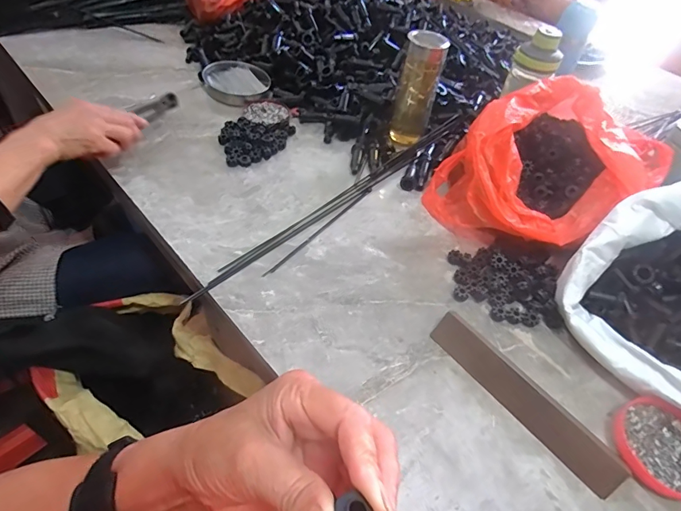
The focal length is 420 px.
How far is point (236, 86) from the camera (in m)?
0.782
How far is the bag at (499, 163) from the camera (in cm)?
60.4
